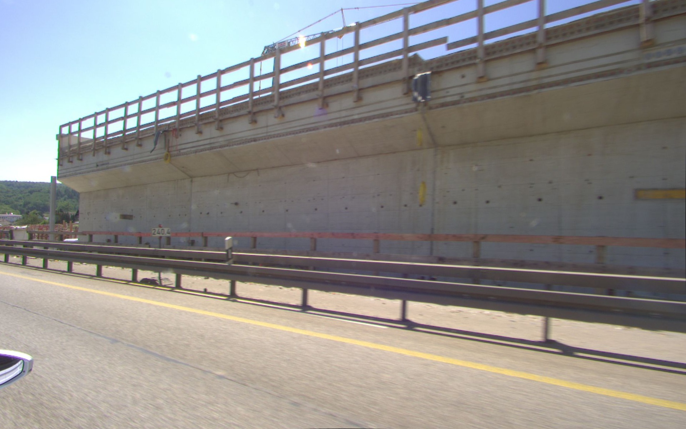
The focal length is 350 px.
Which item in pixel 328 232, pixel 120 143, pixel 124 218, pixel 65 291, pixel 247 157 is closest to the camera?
pixel 65 291

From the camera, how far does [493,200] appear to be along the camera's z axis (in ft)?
27.7

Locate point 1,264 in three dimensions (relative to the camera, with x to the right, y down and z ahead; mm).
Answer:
(-13023, 1581, 13364)

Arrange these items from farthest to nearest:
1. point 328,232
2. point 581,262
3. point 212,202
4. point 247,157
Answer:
point 212,202
point 247,157
point 328,232
point 581,262

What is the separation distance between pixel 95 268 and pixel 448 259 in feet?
39.2

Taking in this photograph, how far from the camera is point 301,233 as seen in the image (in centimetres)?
958

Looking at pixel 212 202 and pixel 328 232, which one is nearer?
pixel 328 232

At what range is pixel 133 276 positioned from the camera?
31.8 feet

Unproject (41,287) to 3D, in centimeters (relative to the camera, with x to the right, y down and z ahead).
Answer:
(-734, 155, 852)

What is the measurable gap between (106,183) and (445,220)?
17.2 meters

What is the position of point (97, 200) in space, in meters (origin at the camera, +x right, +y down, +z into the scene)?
(-13.34, -1.09, 19.02)

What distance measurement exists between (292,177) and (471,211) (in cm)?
591

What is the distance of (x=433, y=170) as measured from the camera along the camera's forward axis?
9.21 m

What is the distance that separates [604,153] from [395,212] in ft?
15.8

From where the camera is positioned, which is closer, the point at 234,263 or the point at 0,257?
the point at 234,263

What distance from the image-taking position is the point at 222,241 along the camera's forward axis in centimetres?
1360

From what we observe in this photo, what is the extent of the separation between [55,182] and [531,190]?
27331 millimetres

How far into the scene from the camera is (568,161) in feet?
25.1

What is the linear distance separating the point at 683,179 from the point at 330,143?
7845 mm

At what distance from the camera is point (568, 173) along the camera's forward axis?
7.66 meters

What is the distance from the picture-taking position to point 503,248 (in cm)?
828

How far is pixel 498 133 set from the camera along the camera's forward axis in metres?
8.23
